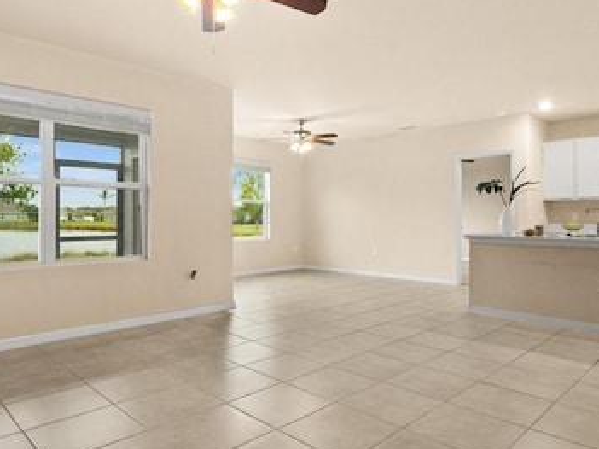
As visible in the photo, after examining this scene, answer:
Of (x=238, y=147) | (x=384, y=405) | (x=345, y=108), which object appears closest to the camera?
(x=384, y=405)

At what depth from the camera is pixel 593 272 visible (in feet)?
13.8

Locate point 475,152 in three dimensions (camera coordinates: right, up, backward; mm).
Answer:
(2781, 1130, -6799)

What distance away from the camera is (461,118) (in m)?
6.67

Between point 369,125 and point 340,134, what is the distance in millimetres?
842

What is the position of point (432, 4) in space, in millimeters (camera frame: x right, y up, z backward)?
(968, 1593, -3119)

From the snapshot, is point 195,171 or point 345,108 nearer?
point 195,171

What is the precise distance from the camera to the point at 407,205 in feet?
25.3

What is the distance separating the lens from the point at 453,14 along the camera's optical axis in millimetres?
3278

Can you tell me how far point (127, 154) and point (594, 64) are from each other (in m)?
4.81

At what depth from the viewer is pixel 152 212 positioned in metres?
4.65

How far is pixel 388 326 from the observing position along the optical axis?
4.37 metres

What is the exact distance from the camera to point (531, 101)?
18.4 feet

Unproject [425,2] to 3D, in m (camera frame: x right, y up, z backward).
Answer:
(0.91, 1.59, -3.10)

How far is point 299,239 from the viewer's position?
30.8 ft

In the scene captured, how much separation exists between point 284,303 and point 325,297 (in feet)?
2.08

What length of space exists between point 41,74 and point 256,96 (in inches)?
95.9

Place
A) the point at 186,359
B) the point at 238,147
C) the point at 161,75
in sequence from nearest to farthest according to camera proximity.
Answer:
the point at 186,359, the point at 161,75, the point at 238,147

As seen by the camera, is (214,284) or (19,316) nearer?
(19,316)

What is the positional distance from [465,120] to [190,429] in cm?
613

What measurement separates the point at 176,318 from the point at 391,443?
10.5ft

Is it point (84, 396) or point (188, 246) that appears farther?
point (188, 246)

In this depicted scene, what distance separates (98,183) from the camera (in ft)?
14.3
